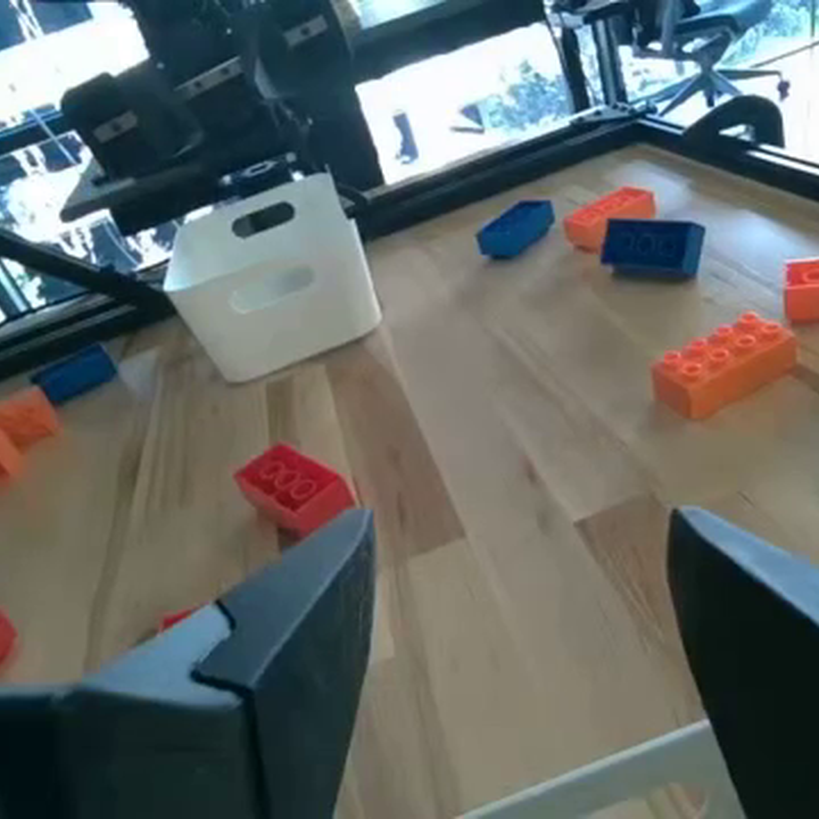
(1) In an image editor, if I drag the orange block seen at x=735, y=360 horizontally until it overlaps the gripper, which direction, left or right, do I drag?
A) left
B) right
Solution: A) left
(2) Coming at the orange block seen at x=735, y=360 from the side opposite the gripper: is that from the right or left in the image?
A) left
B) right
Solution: B) right
